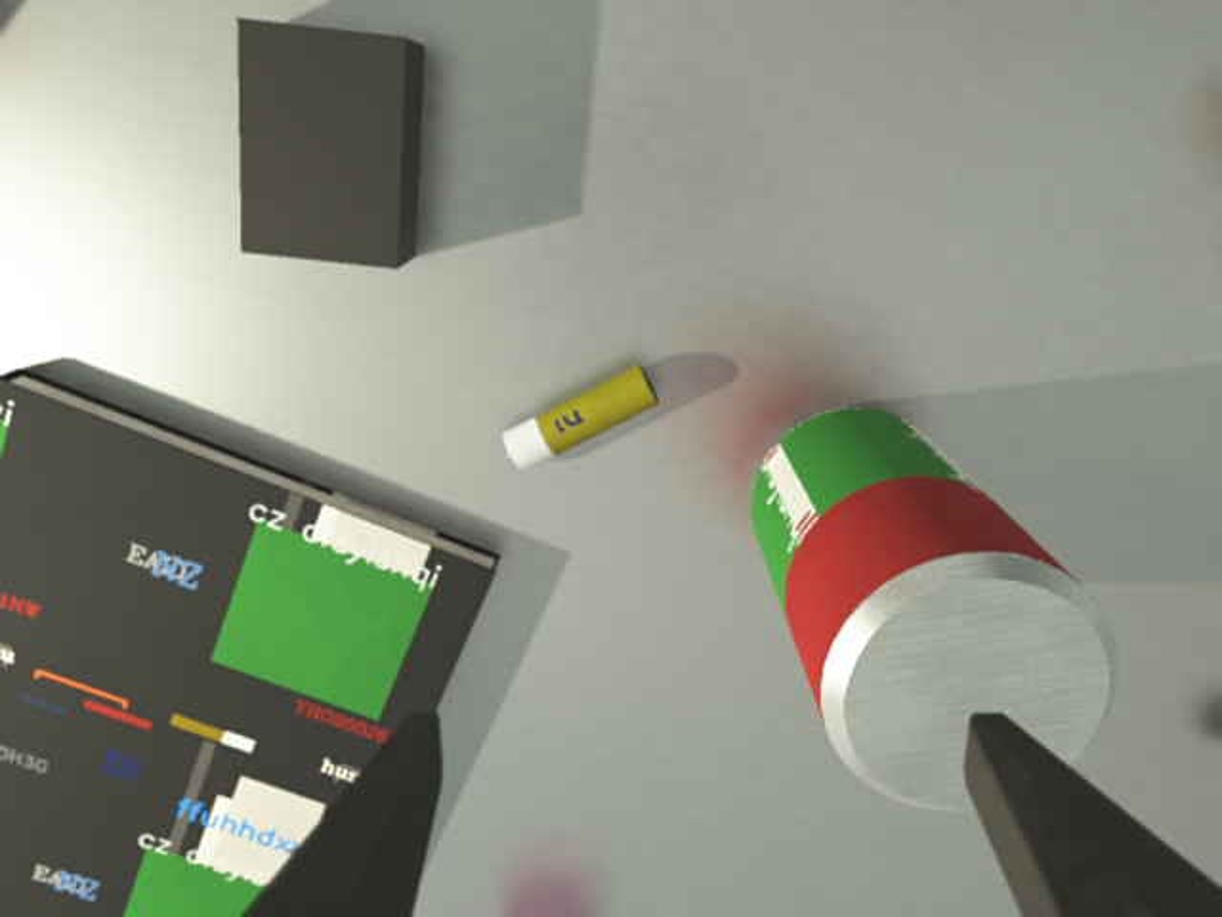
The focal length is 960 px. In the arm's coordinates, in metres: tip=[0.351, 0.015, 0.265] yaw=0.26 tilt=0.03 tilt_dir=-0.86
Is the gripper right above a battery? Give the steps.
Battery: at (581, 419)
Where the gripper would land: (645, 364)
Gap right in the image ≈ -0.020 m
Gap up in the image ≈ -0.014 m
Image right, in the arm's axes = (cos(yaw), sin(yaw)) = (cos(0.26), sin(0.26)) = (0.966, 0.257)
Image up, in the arm's axes = (-sin(yaw), cos(yaw)) = (-0.257, 0.966)
Move = gap right × image right + gap up × image up = -0.020 × (0.966, 0.257) + (-0.014) × (-0.257, 0.966) = (-0.016, -0.019) m
Goal = tip + move = (0.351, 0.015) + (-0.016, -0.019) = (0.335, -0.004) m
Distance to move = √((-0.016)² + (-0.019)²) = 0.025 m
Lined up (within 0.02 m)? 0.025 ≥ 0.02, so no
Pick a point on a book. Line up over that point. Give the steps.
Book: at (193, 656)
Where the gripper would land: (645, 364)
Gap right in the image ≈ -0.155 m
Gap up in the image ≈ -0.100 m
Image right, in the arm's axes = (cos(yaw), sin(yaw)) = (cos(0.26), sin(0.26)) = (0.966, 0.257)
Image up, in the arm's axes = (-sin(yaw), cos(yaw)) = (-0.257, 0.966)
Move = gap right × image right + gap up × image up = -0.155 × (0.966, 0.257) + (-0.100) × (-0.257, 0.966) = (-0.124, -0.136) m
Goal = tip + move = (0.351, 0.015) + (-0.124, -0.136) = (0.227, -0.121) m
Distance to move = √((-0.124)² + (-0.136)²) = 0.184 m
Lined up before the move (within 0.02 m)? 0.184 ≥ 0.02, so no
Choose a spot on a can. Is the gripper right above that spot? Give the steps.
Can: at (921, 606)
Where the gripper would land: (645, 364)
Gap right in the image ≈ 0.055 m
Gap up in the image ≈ -0.024 m
Image right, in the arm's axes = (cos(yaw), sin(yaw)) = (cos(0.26), sin(0.26)) = (0.966, 0.257)
Image up, in the arm's axes = (-sin(yaw), cos(yaw)) = (-0.257, 0.966)
Move = gap right × image right + gap up × image up = 0.055 × (0.966, 0.257) + (-0.024) × (-0.257, 0.966) = (0.059, -0.009) m
Goal = tip + move = (0.351, 0.015) + (0.059, -0.009) = (0.410, 0.006) m
Distance to move = √(0.059² + (-0.009)²) = 0.060 m
Lined up (within 0.02 m)? 0.060 ≥ 0.02, so no
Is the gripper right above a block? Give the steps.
Block: at (329, 144)
Where the gripper would land: (645, 364)
Gap right in the image ≈ -0.087 m
Gap up in the image ≈ 0.069 m
Image right, in the arm's axes = (cos(yaw), sin(yaw)) = (cos(0.26), sin(0.26)) = (0.966, 0.257)
Image up, in the arm's axes = (-sin(yaw), cos(yaw)) = (-0.257, 0.966)
Move = gap right × image right + gap up × image up = -0.087 × (0.966, 0.257) + 0.069 × (-0.257, 0.966) = (-0.102, 0.044) m
Goal = tip + move = (0.351, 0.015) + (-0.102, 0.044) = (0.249, 0.059) m
Distance to move = √((-0.102)² + 0.044²) = 0.111 m
Lined up (within 0.02 m)? 0.111 ≥ 0.02, so no
